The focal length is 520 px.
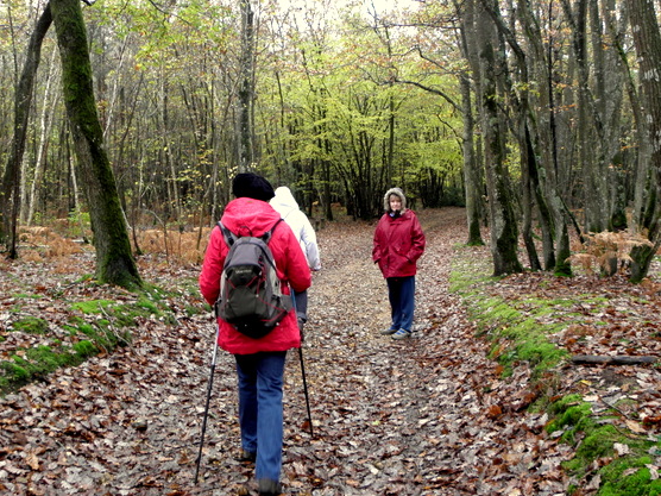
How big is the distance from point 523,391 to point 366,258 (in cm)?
1457

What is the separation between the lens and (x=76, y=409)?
17.2ft

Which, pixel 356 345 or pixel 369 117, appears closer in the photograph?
pixel 356 345

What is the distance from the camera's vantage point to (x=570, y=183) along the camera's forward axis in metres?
22.9

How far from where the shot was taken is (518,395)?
5102 millimetres

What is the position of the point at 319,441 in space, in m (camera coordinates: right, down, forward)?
(-0.10, 1.88, 5.13)

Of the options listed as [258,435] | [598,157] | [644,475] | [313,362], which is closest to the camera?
[644,475]

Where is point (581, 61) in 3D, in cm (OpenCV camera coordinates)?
(544, -403, 1097)

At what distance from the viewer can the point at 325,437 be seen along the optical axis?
5244 mm

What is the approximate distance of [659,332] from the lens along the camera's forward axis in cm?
543

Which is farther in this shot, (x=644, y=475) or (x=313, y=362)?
(x=313, y=362)

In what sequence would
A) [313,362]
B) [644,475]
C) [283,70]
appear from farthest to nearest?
[283,70]
[313,362]
[644,475]

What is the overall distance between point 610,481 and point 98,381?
5.06m

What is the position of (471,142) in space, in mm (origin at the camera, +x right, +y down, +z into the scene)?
(5051, -3790, 18415)

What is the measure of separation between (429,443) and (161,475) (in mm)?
2414

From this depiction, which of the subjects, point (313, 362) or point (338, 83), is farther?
point (338, 83)

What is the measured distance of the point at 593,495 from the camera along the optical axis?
129 inches

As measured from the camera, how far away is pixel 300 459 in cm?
478

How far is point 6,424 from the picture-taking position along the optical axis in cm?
458

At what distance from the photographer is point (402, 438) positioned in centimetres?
517

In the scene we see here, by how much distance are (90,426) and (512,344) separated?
465cm

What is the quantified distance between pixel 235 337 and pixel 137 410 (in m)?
2.24

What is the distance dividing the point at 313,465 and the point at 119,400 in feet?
7.78
